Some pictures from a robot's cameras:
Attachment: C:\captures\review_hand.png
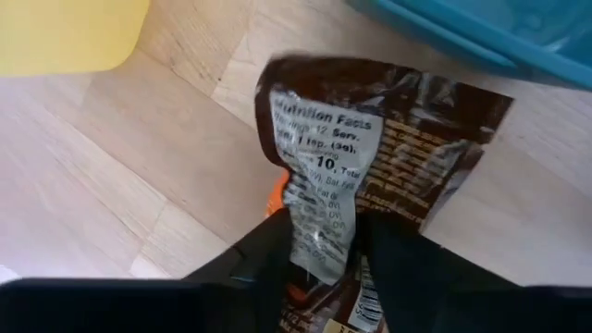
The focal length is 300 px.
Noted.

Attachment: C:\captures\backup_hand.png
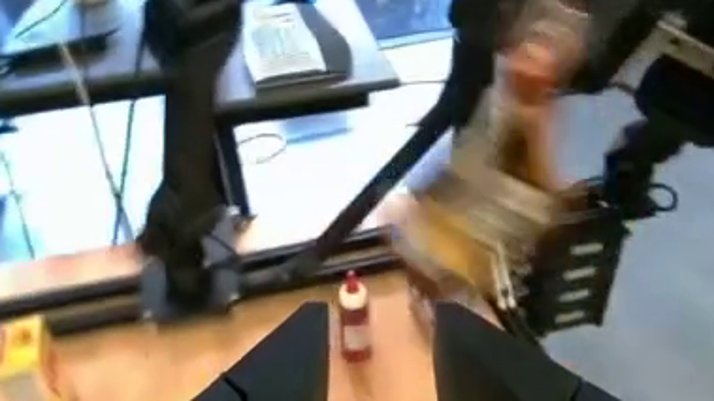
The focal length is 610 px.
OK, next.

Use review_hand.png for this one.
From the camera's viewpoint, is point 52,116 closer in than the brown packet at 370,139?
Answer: No
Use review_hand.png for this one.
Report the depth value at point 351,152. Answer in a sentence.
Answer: From the lens, point 351,152 is about 0.080 m away.
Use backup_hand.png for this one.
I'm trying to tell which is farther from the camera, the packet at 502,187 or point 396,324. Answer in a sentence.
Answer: Between the packet at 502,187 and point 396,324, the greater distance from the camera belongs to point 396,324.
